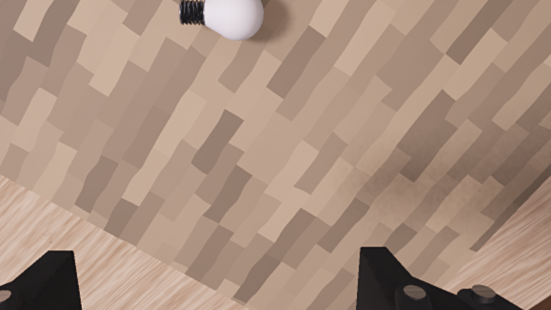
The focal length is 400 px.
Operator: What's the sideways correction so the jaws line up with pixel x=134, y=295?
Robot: 77 mm left
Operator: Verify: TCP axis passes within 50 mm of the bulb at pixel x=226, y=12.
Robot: No
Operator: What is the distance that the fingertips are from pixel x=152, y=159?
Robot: 160 mm
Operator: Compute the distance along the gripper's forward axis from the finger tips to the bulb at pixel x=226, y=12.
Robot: 117 mm
